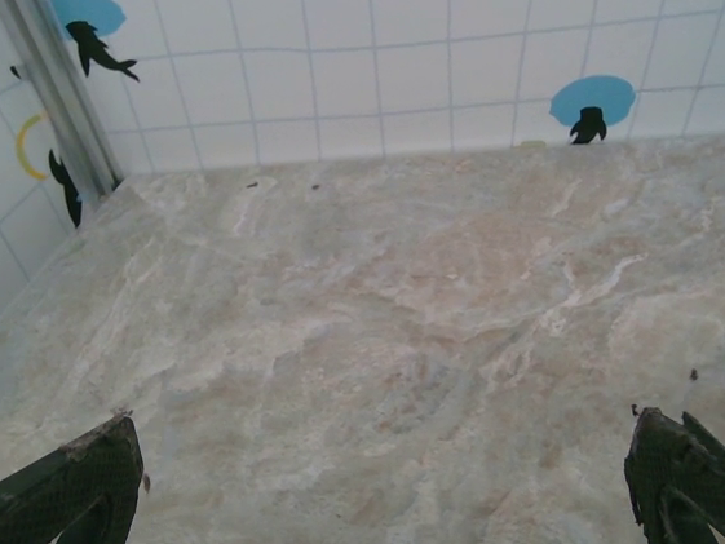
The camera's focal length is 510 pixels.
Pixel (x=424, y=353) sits 32.6 centimetres from the camera.
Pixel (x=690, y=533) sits 8.0 centimetres from the camera.
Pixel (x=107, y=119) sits 58.6 centimetres from the camera.
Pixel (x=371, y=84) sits 54.7 centimetres from the camera.
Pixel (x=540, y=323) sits 33.5 centimetres from the camera.
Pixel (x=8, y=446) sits 30.6 centimetres from the camera.
